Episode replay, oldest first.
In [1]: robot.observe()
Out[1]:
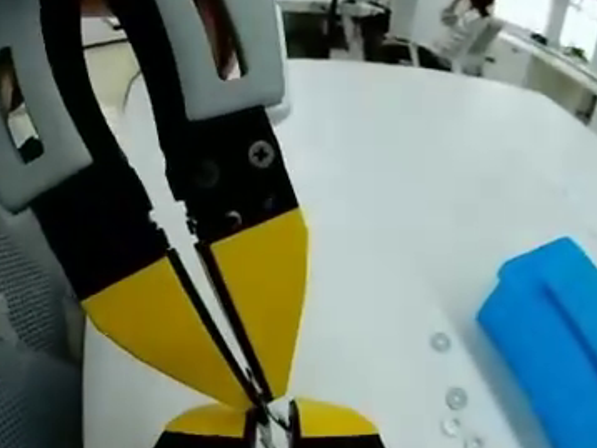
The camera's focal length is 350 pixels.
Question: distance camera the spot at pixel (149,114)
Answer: 44.0 cm

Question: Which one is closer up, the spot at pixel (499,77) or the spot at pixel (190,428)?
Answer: the spot at pixel (190,428)

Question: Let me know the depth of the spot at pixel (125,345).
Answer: 6.3 cm

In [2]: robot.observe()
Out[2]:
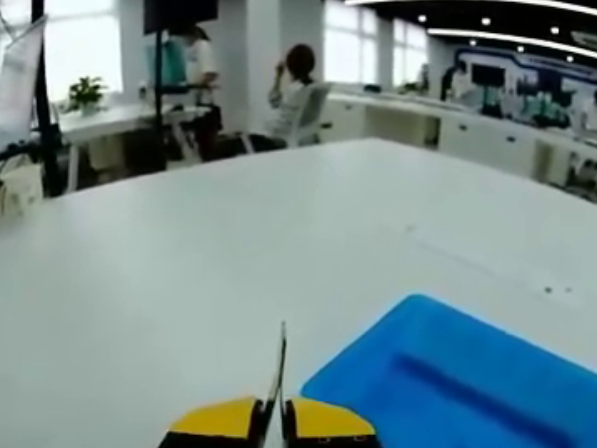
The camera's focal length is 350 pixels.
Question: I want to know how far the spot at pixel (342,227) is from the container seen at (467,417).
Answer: 30.2 cm

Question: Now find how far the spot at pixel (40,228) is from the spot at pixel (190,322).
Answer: 33.3 cm

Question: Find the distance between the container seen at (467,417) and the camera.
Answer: 18.6 cm

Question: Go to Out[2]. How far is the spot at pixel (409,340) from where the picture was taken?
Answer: 22.7 cm

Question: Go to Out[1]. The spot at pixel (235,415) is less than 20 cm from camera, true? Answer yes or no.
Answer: yes

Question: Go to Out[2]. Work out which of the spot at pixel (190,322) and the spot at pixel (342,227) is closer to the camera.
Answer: the spot at pixel (190,322)

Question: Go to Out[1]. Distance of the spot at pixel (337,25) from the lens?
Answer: 206.7 cm

